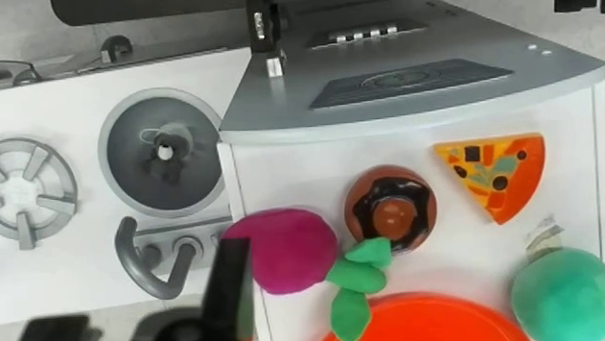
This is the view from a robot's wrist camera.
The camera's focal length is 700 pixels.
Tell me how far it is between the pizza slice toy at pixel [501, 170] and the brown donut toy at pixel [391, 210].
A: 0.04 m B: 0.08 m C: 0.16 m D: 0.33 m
B
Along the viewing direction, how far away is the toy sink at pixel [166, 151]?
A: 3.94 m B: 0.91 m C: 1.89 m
B
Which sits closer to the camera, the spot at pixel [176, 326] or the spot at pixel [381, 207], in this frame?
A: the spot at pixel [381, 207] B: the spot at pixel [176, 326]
B
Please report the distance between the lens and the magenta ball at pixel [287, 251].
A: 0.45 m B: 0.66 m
A
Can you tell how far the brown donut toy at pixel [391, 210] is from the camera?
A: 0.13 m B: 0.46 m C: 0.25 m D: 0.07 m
B
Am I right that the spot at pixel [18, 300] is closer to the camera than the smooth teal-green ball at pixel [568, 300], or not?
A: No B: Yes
A
